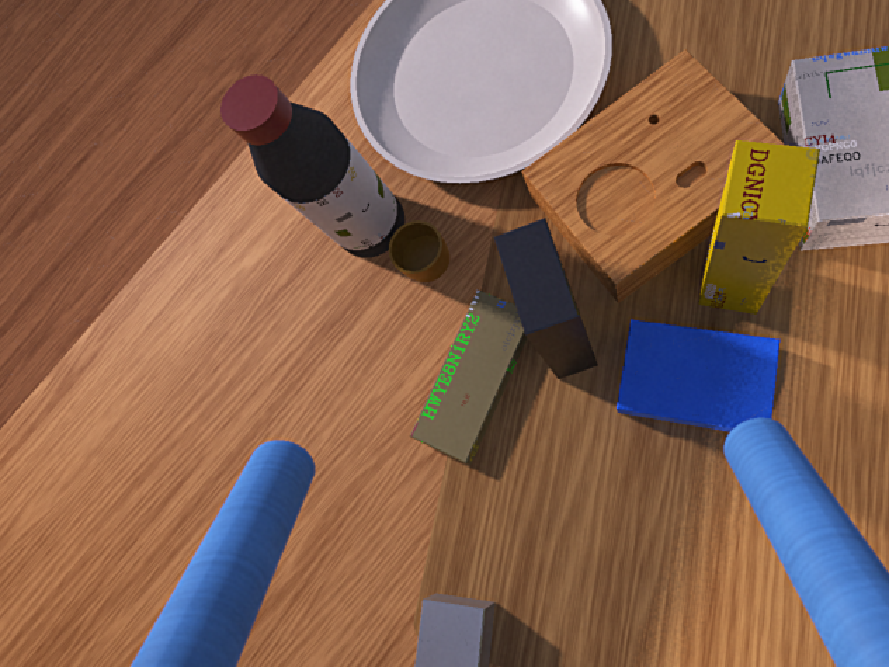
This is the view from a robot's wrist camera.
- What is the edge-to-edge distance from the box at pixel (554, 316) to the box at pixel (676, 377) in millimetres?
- 15 mm
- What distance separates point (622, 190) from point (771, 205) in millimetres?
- 126 mm
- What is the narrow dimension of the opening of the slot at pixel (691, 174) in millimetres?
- 10 mm
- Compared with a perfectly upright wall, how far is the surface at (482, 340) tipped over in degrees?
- 90 degrees
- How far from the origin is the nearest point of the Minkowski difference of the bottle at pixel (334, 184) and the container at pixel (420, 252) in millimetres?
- 8 mm
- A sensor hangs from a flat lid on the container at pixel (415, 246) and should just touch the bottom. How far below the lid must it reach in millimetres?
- 17 mm
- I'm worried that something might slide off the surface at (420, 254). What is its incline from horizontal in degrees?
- 0 degrees
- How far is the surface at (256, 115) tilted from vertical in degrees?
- 89 degrees
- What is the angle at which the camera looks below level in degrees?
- 67 degrees
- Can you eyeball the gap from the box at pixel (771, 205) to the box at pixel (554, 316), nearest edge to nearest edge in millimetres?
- 67 mm
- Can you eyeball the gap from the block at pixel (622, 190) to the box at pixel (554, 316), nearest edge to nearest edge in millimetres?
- 17 mm
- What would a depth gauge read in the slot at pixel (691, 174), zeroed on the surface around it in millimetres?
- 5 mm
